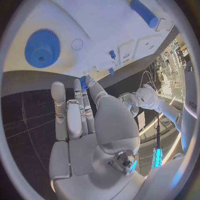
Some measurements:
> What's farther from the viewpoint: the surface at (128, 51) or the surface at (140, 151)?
the surface at (140, 151)
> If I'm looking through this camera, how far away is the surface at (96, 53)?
roughly 0.128 meters
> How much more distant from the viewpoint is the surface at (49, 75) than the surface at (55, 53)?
roughly 0.048 meters
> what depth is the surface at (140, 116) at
roughly 1.005 meters
